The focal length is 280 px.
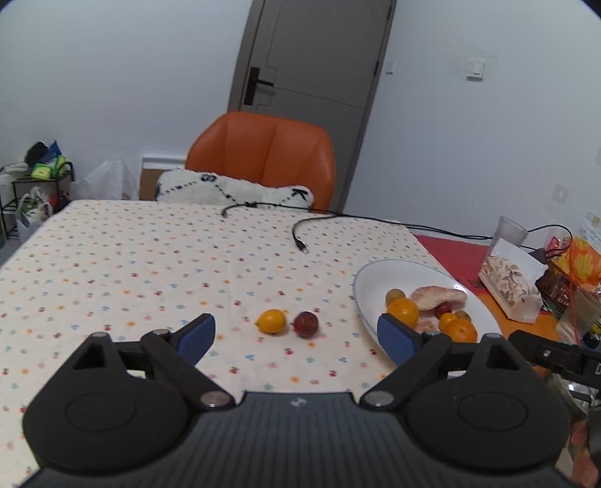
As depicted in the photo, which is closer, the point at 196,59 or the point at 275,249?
the point at 275,249

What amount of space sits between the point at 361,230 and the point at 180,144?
4.574ft

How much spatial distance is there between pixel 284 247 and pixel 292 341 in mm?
186

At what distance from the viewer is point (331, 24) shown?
4.229 feet

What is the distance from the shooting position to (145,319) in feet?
0.792

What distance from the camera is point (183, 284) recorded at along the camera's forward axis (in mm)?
301

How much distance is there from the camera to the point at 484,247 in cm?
67.2

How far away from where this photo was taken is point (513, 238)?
45.3 centimetres

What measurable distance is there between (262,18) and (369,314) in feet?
5.562

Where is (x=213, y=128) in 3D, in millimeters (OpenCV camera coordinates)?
(-278, -401, 826)

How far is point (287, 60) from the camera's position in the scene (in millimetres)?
1371

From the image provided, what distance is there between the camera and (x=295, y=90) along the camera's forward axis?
1.485 metres

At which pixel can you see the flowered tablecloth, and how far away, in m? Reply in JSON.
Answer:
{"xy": [132, 270], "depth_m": 0.296}

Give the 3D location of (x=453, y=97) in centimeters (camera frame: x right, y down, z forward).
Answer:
(69.4, -68.3, 96.8)

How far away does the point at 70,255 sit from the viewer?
0.282 m

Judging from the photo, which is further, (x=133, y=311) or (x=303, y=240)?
(x=303, y=240)

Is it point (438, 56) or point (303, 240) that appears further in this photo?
point (438, 56)

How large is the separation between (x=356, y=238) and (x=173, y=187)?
21.84 inches
